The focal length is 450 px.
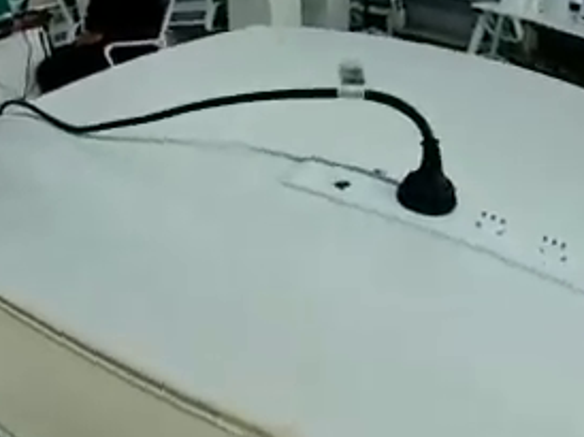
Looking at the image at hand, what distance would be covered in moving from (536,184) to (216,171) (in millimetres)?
236

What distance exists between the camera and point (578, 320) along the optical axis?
187 mm

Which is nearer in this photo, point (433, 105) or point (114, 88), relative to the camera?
point (433, 105)

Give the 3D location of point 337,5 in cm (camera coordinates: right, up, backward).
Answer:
(40.9, 184.8, -355.0)

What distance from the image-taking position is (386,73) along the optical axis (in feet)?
1.81

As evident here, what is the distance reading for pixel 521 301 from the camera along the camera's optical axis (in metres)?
0.20

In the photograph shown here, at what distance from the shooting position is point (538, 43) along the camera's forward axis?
280.8cm

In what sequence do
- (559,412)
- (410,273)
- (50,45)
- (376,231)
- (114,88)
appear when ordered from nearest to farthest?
(559,412), (410,273), (376,231), (114,88), (50,45)

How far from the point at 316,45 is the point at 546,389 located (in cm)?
65.8

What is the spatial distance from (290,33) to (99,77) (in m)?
0.39

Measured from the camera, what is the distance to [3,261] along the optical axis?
0.751 ft

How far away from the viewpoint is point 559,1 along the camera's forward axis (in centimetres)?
205.3

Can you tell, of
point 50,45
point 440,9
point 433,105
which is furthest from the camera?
point 440,9

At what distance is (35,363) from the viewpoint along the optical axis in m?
0.16

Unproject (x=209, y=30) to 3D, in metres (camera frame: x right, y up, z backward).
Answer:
(-0.593, 1.463, -3.209)

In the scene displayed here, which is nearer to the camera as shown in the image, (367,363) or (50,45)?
(367,363)

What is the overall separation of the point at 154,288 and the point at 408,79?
0.44 meters

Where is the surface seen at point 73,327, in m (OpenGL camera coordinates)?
(-0.099, -0.047, -0.183)

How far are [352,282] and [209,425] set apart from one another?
98 millimetres

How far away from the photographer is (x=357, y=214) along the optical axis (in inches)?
10.30

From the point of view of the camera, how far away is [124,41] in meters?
1.88

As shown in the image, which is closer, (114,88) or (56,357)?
(56,357)

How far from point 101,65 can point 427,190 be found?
1.97 metres
